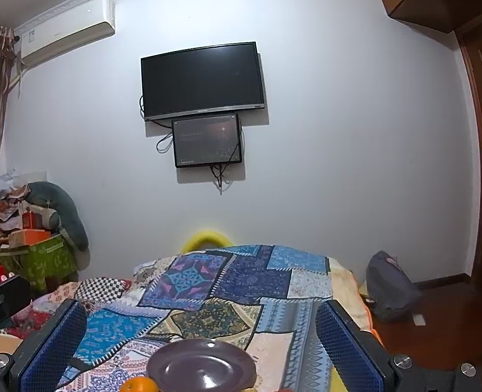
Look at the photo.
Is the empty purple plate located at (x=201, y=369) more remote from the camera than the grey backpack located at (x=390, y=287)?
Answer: no
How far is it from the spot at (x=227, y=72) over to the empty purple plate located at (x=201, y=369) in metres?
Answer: 1.51 m
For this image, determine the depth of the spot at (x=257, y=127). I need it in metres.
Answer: 1.61 m
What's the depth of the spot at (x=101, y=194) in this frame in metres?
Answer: 1.66 m
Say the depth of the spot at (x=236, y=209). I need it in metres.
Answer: 1.66 m
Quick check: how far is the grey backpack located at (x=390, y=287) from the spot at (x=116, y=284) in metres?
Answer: 1.52 m
